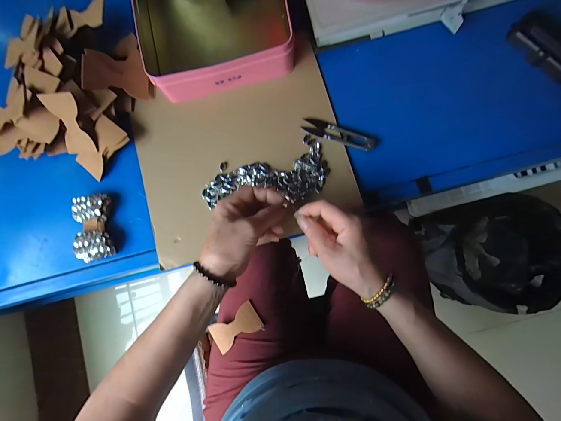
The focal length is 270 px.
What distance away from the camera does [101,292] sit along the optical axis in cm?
101.5

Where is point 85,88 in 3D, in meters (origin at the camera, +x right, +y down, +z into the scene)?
(-0.270, -0.168, 0.377)

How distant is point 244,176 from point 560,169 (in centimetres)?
56.0

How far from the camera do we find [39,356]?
1043mm

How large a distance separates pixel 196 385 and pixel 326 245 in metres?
0.406

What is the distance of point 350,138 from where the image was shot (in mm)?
380

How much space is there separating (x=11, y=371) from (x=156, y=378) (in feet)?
3.893

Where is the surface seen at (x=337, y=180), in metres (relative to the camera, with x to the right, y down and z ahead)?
(0.078, -0.042, 0.376)

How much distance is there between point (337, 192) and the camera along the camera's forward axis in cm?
37.4

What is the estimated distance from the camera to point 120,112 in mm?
407

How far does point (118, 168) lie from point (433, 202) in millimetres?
770

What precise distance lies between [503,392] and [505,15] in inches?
19.17

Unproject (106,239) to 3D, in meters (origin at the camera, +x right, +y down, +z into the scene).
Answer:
(-0.240, 0.041, 0.378)

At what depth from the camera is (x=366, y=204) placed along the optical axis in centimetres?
36.8

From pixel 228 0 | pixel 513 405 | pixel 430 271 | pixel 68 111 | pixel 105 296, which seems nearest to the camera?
pixel 513 405

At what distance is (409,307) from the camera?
11.05 inches

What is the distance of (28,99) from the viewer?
35.3cm

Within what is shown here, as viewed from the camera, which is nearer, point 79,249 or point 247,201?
point 247,201

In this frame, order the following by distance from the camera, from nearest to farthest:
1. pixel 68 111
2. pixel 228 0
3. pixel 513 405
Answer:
pixel 513 405 < pixel 68 111 < pixel 228 0

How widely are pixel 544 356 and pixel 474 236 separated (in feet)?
2.747

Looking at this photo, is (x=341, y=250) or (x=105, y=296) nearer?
(x=341, y=250)

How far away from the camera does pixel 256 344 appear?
426 millimetres
